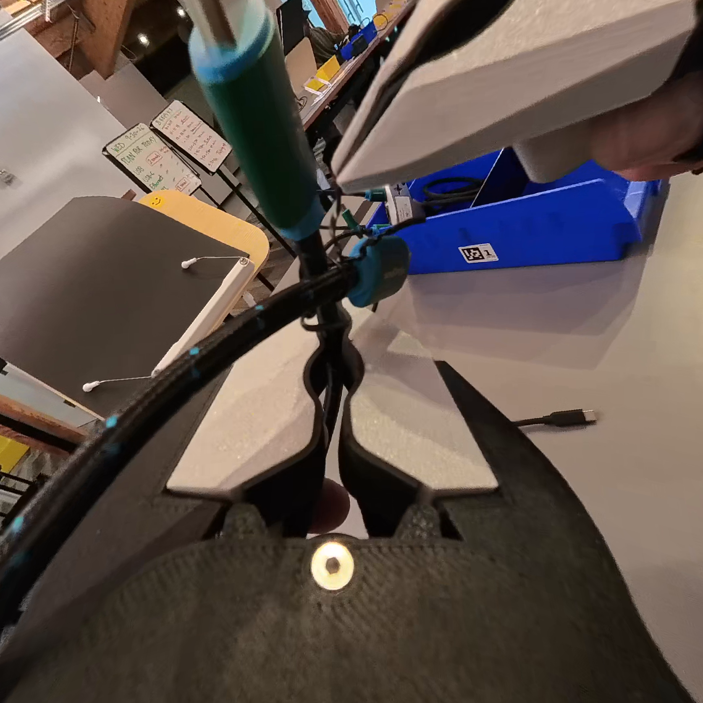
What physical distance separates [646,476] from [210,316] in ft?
1.479

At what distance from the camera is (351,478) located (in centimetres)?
7.6

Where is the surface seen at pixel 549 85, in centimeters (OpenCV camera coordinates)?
(3.5, -4.8, 6.0)

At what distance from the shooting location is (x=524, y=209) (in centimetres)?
31.9

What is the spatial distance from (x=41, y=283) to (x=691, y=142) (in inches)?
26.09

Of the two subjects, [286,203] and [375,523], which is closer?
[286,203]

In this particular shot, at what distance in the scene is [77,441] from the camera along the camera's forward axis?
7.309ft

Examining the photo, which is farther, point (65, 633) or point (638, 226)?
point (638, 226)

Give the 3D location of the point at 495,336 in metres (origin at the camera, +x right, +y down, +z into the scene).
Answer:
(0.153, -0.018, 0.369)

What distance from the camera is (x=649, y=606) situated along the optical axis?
209 millimetres

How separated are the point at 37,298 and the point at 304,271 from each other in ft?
1.897

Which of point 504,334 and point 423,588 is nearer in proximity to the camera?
point 423,588

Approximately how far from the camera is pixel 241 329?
6.4 centimetres

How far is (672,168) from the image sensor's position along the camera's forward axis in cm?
10.5

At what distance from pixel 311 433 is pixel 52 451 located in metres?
2.982

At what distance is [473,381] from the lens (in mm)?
355

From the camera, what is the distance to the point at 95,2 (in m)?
4.344

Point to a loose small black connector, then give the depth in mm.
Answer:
(560, 418), 280 mm

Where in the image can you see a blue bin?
(543, 230)

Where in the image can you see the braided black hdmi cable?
[176,378]

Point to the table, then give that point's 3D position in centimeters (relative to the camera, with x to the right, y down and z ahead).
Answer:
[586, 365], at (19.9, 1.1, 30.0)
